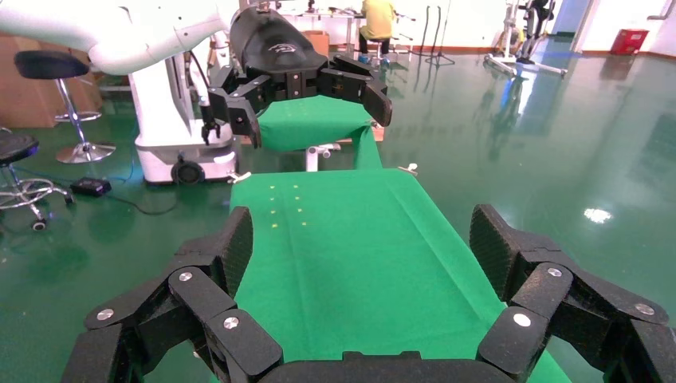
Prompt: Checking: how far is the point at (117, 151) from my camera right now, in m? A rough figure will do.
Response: approx. 1.99 m

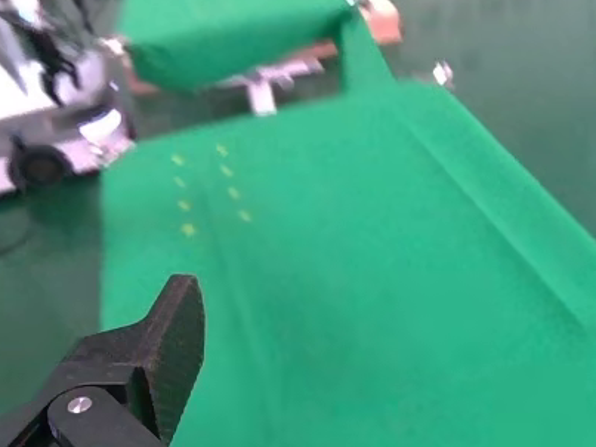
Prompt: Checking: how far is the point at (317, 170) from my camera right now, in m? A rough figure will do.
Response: approx. 0.86 m

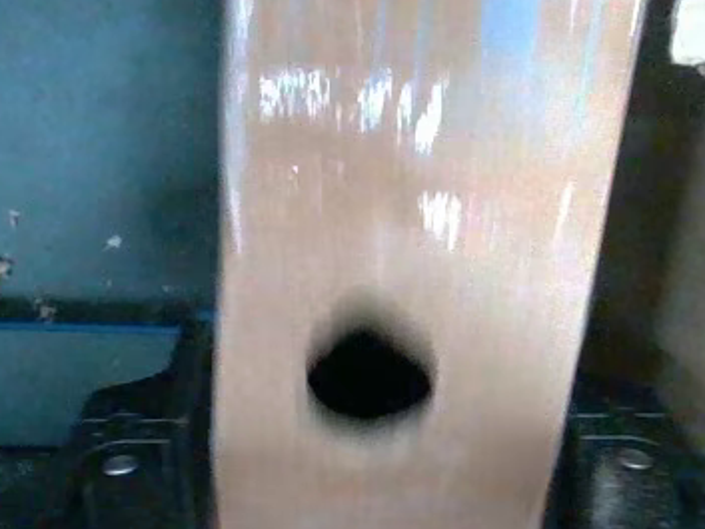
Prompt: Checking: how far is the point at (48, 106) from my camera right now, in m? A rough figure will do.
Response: approx. 0.21 m

